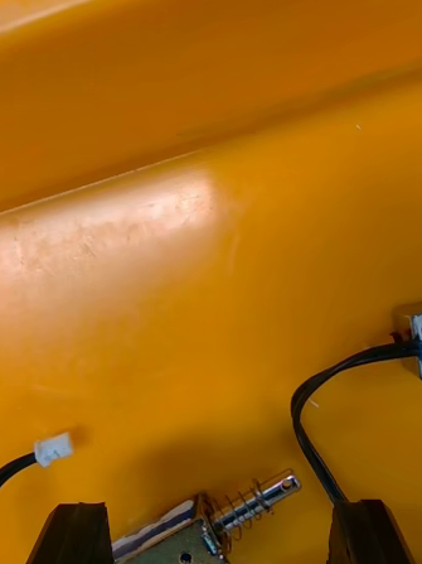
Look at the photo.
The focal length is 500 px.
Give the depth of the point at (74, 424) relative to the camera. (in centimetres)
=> Maybe 12.8 cm.
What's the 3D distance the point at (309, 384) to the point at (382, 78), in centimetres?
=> The distance is about 7.1 cm.
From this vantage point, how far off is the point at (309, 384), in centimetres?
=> 11.3 cm, roughly.
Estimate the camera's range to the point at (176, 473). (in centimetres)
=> Looks like 12.7 cm.
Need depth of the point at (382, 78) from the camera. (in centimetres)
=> It's about 10.9 cm away.
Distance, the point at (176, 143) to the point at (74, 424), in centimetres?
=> That's roughly 7.5 cm.
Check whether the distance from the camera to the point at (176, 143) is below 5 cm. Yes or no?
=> no
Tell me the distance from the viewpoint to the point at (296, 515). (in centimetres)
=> Roughly 12.5 cm.
